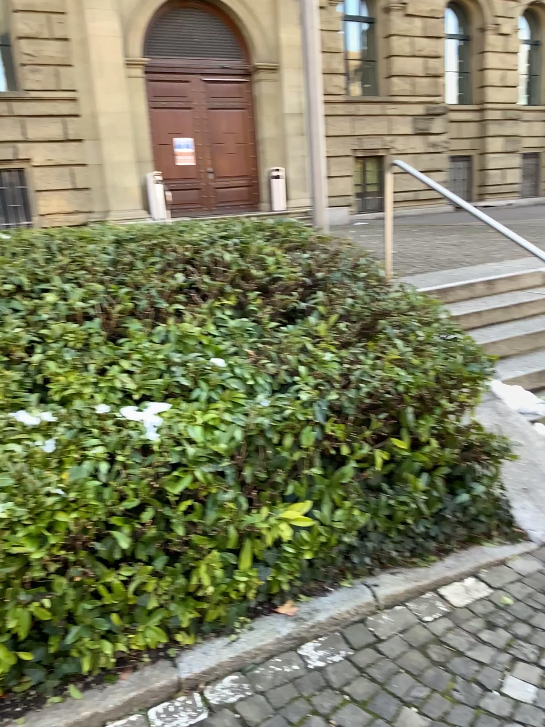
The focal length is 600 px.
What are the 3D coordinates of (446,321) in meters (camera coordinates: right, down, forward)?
(0.89, -0.18, 3.06)

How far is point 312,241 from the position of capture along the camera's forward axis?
362cm

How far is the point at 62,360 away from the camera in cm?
236

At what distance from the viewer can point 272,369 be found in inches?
99.6

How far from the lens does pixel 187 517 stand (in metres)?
2.15

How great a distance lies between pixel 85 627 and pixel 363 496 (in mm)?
1206

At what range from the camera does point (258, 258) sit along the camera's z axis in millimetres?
3270

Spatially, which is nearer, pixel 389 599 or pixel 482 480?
pixel 389 599

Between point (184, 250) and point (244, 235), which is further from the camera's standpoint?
point (244, 235)

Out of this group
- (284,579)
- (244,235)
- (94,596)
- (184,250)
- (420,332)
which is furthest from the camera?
(244,235)

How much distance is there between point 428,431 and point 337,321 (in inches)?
27.4

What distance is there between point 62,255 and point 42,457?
1.27 meters

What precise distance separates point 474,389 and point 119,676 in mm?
1825

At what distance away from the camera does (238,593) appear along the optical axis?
231 centimetres

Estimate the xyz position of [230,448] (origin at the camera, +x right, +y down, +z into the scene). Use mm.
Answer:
(-156, 351, 2262)

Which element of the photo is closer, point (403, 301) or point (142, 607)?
point (142, 607)

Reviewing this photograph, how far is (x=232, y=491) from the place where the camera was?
7.23ft

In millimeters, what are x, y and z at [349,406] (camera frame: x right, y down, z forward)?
(319, 207, 2459)

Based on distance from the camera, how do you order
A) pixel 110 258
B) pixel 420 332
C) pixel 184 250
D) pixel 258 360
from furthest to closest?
1. pixel 184 250
2. pixel 110 258
3. pixel 420 332
4. pixel 258 360

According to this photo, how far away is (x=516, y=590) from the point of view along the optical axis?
250 cm

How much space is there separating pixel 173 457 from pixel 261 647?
0.76 metres

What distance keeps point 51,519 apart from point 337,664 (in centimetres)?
113

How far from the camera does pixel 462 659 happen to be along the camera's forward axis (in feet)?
7.08
